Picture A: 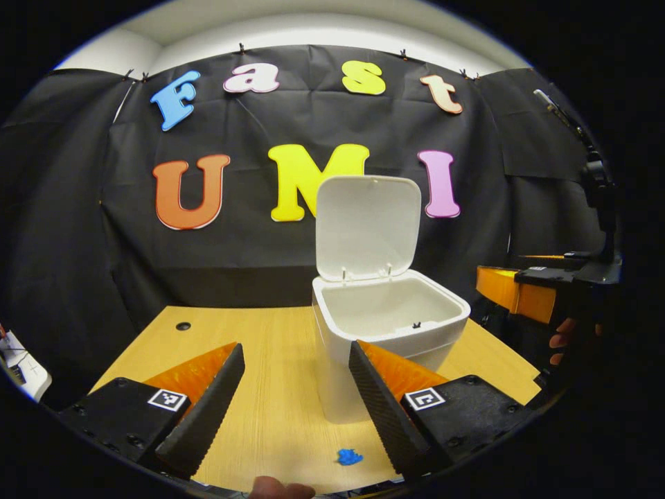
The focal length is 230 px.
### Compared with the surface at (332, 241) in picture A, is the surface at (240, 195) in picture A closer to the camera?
no

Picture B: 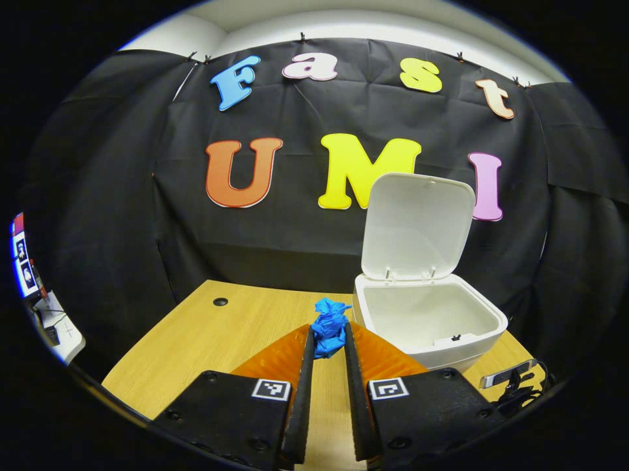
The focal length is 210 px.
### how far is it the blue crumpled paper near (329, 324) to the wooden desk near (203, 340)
approx. 544 mm

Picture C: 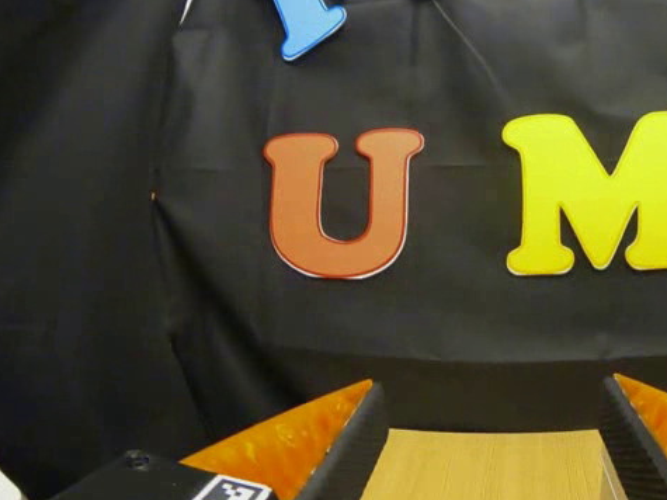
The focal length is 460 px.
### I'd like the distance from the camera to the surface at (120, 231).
approx. 854 mm

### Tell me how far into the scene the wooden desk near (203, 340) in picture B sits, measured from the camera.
approx. 473 mm

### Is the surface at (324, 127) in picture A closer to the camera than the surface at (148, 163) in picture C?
yes

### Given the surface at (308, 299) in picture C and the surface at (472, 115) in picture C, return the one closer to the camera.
the surface at (472, 115) in picture C

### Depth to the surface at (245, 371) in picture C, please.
approx. 925 mm

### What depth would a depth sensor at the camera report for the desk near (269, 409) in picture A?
approx. 299 mm

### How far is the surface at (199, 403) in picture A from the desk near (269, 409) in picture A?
approx. 362 mm

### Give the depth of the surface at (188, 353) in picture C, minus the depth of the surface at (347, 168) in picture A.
266 mm

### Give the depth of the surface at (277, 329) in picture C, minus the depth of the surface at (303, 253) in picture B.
127 mm

